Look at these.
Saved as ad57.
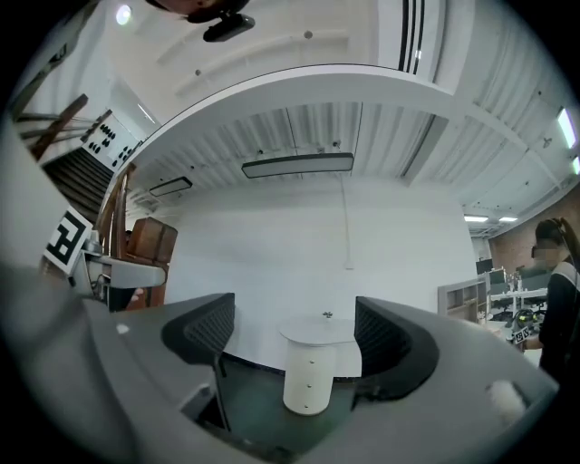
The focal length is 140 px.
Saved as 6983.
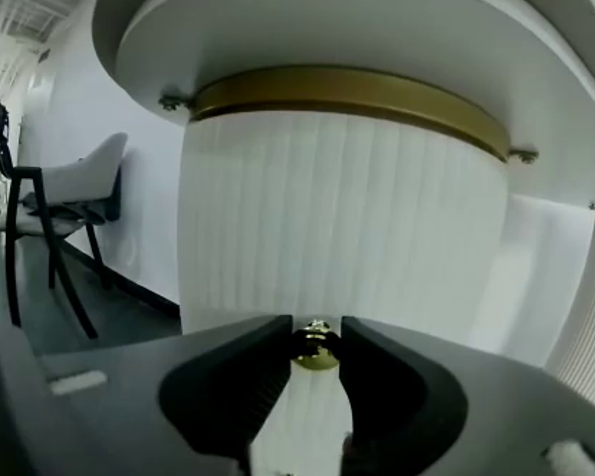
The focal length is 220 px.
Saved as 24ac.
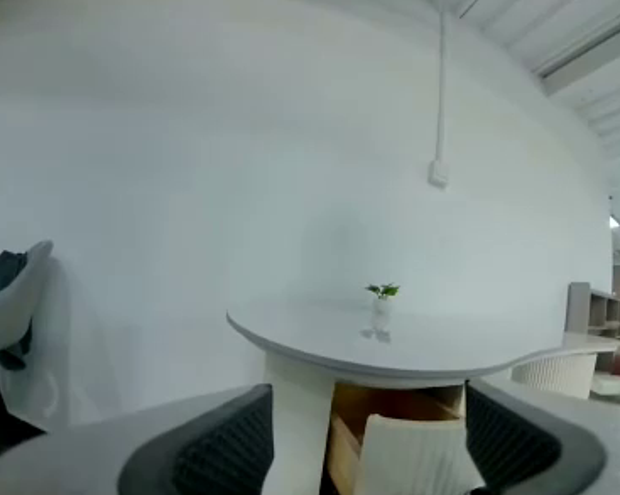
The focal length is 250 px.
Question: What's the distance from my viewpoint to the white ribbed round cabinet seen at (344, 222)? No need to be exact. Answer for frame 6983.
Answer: roughly 0.1 m

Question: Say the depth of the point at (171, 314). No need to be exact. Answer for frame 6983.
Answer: roughly 0.9 m

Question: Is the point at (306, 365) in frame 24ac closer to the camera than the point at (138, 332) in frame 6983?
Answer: yes

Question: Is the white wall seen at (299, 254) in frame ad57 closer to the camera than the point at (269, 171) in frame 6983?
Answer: no

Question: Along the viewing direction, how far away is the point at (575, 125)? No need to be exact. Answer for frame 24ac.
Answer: roughly 1.2 m

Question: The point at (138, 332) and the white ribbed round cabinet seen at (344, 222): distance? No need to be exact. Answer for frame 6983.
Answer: roughly 1.0 m

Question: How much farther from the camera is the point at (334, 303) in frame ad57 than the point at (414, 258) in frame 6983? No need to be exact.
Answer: 1.2 m

